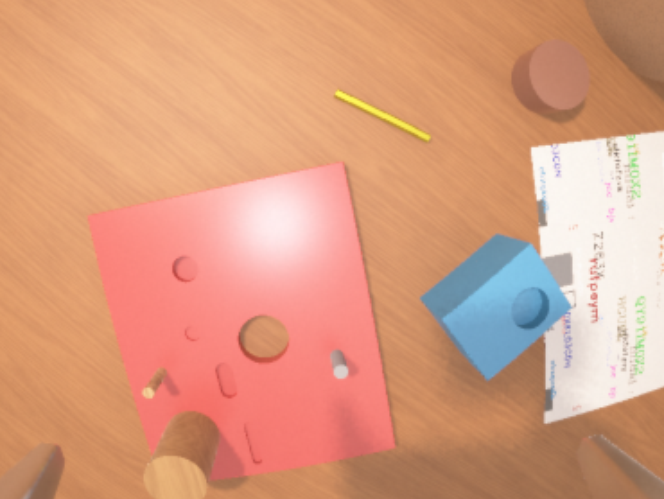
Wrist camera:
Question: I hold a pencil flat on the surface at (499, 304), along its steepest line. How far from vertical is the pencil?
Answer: 90 degrees

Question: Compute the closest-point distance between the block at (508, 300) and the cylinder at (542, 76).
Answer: 9 cm

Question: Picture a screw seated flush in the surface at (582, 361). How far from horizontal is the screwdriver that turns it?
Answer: 90 degrees

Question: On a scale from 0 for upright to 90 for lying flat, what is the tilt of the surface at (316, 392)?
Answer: 90 degrees

